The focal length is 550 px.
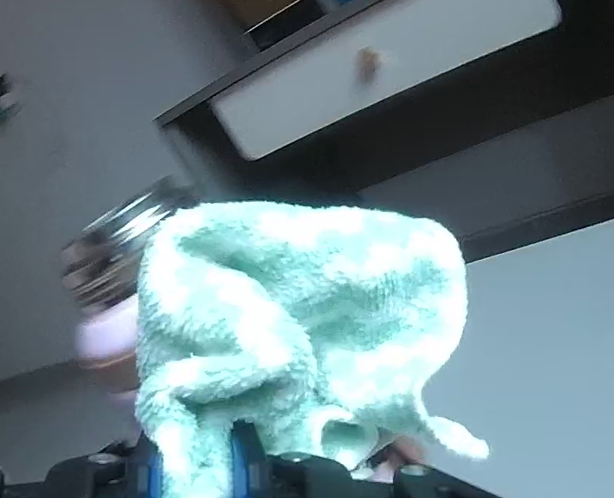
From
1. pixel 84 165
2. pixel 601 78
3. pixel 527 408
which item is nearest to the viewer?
pixel 527 408

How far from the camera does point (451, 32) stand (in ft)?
2.415

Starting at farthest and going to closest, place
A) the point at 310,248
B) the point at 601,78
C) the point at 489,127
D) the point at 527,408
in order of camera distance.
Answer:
the point at 489,127 > the point at 601,78 > the point at 527,408 > the point at 310,248

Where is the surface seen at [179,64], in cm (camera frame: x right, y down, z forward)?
(-36.1, -55.9, 157.9)

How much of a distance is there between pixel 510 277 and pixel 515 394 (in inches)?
5.24

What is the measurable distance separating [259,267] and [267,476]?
4.8 cm

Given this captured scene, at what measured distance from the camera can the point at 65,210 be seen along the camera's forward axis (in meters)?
2.026

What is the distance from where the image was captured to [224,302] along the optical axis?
0.398 feet

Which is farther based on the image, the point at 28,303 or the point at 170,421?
the point at 28,303

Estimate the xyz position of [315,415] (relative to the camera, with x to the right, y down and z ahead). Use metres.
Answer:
(0.003, 0.039, 0.126)

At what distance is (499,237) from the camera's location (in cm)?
146.8

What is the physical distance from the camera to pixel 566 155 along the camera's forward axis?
1291mm

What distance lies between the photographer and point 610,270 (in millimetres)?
340

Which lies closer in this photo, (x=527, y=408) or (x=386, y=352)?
(x=386, y=352)

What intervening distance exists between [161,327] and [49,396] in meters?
2.705

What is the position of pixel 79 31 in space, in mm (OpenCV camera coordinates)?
(-710, -735, 1618)

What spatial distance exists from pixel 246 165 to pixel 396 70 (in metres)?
0.428

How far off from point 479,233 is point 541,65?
49.5 cm

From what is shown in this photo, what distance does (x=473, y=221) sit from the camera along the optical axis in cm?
148.1

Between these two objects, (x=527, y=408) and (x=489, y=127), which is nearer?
(x=527, y=408)

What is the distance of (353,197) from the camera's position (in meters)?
1.566

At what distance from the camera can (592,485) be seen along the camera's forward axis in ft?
0.682
